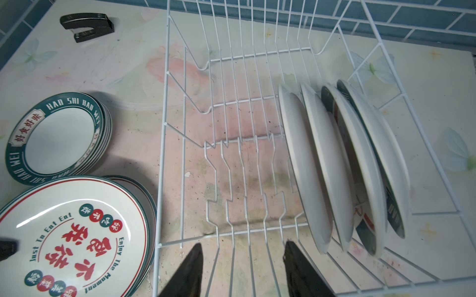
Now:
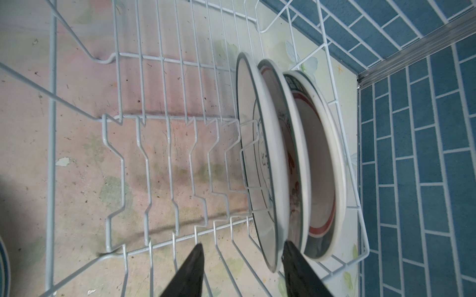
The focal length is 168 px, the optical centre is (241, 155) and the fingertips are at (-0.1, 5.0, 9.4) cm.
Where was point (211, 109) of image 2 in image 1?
[274, 129]
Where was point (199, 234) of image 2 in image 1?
[267, 229]
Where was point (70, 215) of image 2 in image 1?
[190, 206]
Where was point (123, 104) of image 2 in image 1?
[216, 136]
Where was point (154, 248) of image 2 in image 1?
[235, 233]
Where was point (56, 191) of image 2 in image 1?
[184, 191]
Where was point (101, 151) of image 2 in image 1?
[204, 167]
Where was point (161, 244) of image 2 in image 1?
[239, 231]
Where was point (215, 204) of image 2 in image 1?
[281, 207]
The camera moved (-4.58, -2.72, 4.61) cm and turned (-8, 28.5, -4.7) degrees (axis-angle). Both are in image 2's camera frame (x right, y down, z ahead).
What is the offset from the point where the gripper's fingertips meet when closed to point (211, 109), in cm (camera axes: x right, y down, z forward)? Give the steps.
Same point in image 1: (274, 129)
Lens distortion: small
Corrected for the turn = (274, 129) rotated by (8, -28.5, 4.7) degrees = (191, 102)
Disparity in x = 191 - 211 = -20 px
Pixels from centre = 191 - 241 = -50 px
Depth = (focal length × move right - pixels from centre × move ahead) / disparity = (168 × (-4.58) - (-50) × 4.61) / (-20) = (-769.44 - (-230.5)) / (-20) = -538.94 / (-20) = 26.9 cm
Right of the camera ≈ -4.9 cm
Down from the camera ≈ -6.9 cm
From the fingertips = (right, down, depth) - fingertips = (-4.9, -6.9, 26.9) - (-0.1, 5.0, 9.4) = (-4.8, -11.9, 17.5) cm
If I closed now, would that point be between the fingertips? no
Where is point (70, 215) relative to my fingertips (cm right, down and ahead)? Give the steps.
Same point in image 1: (190, 206)
Lens distortion: small
Corrected for the turn = (190, 206) rotated by (8, -28.5, 4.7) degrees = (70, 184)
Disparity in y = 184 - 215 = -31 px
Pixels from centre = 184 - 155 = 29 px
Depth = (focal length × move down - pixels from centre × move ahead) / disparity = (168 × (-2.72) - 29 × 4.61) / (-31) = (-456.96 - 133.69) / (-31) = -590.65 / (-31) = 19.1 cm
Right of the camera ≈ -19.6 cm
Down from the camera ≈ 6.4 cm
From the fingertips = (right, down, depth) - fingertips = (-19.6, 6.4, 19.1) - (-0.1, 5.0, 9.4) = (-19.5, 1.4, 9.7) cm
If I closed now, would that point be between the fingertips? no
